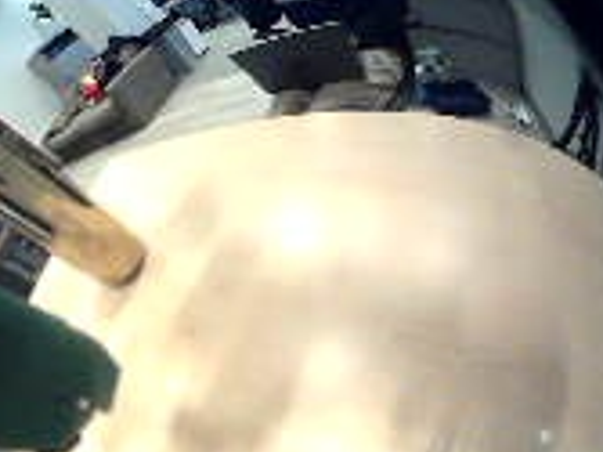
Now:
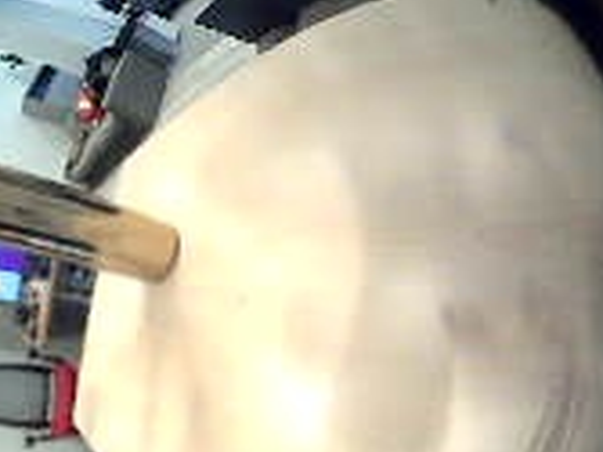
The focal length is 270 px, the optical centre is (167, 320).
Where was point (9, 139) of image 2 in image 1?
[4, 85]
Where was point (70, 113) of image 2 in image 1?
[72, 84]
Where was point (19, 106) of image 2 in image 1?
[27, 58]
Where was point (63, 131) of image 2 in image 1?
[58, 99]
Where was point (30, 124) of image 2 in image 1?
[30, 79]
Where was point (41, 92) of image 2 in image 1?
[54, 52]
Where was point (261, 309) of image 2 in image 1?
[203, 343]
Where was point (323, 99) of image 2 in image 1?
[313, 182]
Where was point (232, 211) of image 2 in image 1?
[202, 249]
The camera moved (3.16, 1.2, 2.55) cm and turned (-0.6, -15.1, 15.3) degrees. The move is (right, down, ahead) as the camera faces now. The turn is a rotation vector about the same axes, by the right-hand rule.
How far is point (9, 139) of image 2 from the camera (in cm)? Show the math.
In image 1: (4, 85)
Lens distortion: too large to triangulate
Estimated depth ≈ 312.8 cm
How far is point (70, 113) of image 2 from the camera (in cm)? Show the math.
In image 1: (72, 84)
Lens distortion: too large to triangulate
Estimated depth ≈ 319.9 cm
